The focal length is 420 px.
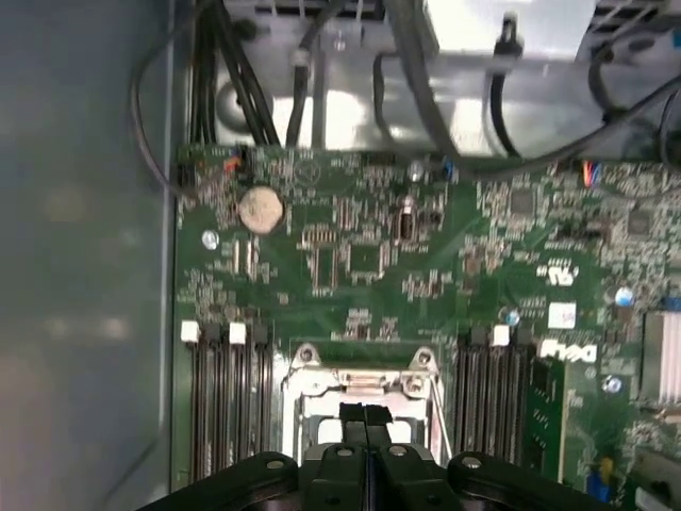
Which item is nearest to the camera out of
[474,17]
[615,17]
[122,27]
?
[474,17]

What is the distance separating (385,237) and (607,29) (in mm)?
148

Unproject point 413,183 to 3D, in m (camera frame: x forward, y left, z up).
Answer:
(0.201, -0.035, 0.037)

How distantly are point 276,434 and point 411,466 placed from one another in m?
0.115

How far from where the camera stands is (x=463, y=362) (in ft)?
0.662

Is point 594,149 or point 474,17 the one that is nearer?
point 474,17

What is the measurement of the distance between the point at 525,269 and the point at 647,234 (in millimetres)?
64

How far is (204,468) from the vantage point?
0.659 feet

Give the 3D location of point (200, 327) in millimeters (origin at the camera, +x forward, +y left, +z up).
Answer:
(189, 63, -30)

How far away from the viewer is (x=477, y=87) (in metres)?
0.214

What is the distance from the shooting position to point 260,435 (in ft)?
0.660

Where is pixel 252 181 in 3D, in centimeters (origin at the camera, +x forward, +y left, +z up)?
(19.9, 4.1, 3.7)

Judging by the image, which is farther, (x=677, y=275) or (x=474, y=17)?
(x=677, y=275)

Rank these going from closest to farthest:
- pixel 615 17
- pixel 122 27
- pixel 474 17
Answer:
pixel 474 17, pixel 122 27, pixel 615 17

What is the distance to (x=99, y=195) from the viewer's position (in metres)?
0.136

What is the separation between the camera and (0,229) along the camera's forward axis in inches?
3.66

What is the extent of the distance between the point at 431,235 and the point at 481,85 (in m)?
0.083

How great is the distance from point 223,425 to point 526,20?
0.200m

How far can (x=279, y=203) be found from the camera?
0.634 feet

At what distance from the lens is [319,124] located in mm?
214

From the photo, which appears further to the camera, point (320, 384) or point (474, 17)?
point (320, 384)

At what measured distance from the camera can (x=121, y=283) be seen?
6.08 inches

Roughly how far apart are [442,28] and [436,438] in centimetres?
17.4
